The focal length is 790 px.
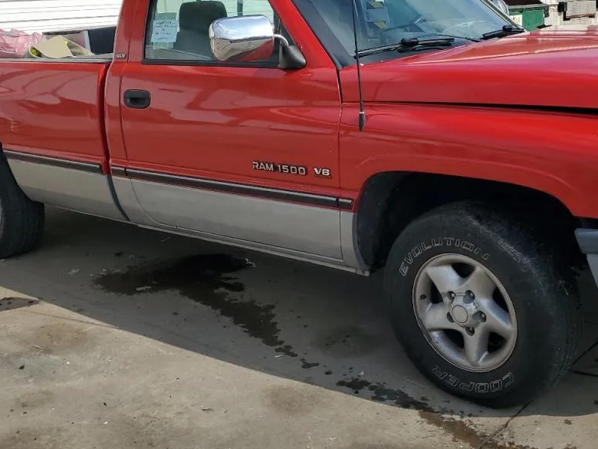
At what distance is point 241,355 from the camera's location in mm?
3843

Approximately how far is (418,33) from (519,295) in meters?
1.42

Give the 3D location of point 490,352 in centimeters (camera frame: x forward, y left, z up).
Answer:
(314, -76, -51)

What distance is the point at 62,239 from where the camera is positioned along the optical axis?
5.91 meters

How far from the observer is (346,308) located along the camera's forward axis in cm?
432

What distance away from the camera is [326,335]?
13.1ft

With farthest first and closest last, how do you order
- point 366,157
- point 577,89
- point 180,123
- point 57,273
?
point 57,273
point 180,123
point 366,157
point 577,89

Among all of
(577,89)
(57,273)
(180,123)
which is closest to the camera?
(577,89)

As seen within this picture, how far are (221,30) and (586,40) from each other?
1592mm

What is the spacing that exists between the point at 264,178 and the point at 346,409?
109cm

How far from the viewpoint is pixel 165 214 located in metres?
4.24

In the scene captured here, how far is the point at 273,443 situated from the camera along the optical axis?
3.06m

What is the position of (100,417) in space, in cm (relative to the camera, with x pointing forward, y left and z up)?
(337, 81, -79)

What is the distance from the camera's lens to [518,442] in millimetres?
2950

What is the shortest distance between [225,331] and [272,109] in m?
1.25

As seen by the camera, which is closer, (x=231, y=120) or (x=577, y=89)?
(x=577, y=89)

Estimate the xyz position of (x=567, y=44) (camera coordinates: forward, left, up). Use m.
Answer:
(3.29, -1.15, 0.77)

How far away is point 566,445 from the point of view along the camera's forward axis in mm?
2900

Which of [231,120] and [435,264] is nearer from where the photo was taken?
[435,264]

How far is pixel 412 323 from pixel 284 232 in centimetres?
77

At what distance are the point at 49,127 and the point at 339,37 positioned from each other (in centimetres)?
205

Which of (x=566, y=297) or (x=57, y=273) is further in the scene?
(x=57, y=273)

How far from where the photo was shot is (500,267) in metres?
2.89
